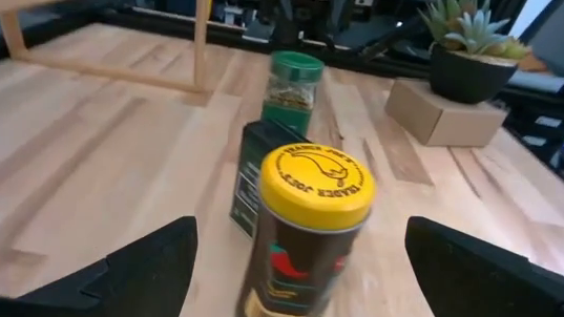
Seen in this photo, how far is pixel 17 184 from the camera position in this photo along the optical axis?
26.1 cm

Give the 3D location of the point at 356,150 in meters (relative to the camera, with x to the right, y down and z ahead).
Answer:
(0.085, -0.009, 0.399)

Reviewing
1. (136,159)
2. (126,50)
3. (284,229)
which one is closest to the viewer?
(284,229)

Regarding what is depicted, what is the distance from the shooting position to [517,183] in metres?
0.397

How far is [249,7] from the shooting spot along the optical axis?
0.453m

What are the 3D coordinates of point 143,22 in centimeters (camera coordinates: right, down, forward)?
(-27.0, -26.4, 65.2)

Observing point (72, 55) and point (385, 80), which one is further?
point (385, 80)

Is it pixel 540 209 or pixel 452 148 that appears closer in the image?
pixel 540 209

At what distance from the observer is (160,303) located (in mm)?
75

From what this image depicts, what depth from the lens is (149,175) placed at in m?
0.296

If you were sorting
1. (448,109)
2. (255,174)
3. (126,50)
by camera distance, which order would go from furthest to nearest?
(126,50) > (448,109) > (255,174)

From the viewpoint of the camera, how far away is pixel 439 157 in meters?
0.419

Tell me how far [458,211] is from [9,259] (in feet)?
1.198

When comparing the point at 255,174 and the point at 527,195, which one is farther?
the point at 527,195

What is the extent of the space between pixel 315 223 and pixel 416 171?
0.283m

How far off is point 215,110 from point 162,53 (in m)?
0.219

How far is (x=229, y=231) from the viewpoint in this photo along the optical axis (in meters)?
0.257

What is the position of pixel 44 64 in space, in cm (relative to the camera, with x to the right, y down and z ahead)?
(-32.2, -12.8, 44.6)

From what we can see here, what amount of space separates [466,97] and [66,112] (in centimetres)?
47.0

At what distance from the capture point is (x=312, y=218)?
0.132m

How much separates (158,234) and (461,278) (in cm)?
7.4

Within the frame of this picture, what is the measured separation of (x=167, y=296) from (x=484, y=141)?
481 millimetres

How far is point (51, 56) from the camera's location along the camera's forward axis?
0.476 m
